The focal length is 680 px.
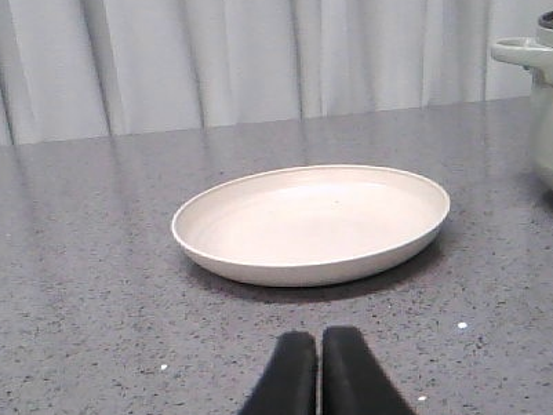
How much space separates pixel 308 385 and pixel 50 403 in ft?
0.931

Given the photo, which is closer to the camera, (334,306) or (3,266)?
(334,306)

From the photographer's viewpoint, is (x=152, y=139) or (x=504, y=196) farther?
(x=152, y=139)

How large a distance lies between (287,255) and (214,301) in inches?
2.58

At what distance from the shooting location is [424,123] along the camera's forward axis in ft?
2.669

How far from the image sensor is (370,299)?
0.407m

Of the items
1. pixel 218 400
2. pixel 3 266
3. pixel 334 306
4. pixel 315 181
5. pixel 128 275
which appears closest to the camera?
pixel 218 400

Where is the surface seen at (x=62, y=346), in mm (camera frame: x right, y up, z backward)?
(-120, -78, -398)

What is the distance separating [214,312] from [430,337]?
0.130 metres

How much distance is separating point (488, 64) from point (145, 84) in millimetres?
443

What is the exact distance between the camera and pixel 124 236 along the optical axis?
0.554 m

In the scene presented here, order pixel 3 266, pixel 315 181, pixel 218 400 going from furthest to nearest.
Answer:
1. pixel 315 181
2. pixel 3 266
3. pixel 218 400

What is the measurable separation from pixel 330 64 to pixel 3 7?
405mm

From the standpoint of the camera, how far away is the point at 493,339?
0.353 metres

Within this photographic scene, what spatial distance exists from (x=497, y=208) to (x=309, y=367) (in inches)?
17.84

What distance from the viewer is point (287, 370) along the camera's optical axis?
10.1cm

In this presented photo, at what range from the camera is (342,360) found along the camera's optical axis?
0.104 metres

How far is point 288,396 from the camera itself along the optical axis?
93 mm

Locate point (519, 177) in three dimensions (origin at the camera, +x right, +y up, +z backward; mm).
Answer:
(210, 26, -587)

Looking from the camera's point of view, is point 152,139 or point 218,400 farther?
point 152,139

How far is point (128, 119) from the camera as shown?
90.0 cm

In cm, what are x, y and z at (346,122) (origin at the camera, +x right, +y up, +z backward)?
(8.8, 10.7, -86.1)

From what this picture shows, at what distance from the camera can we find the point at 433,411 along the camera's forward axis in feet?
0.998
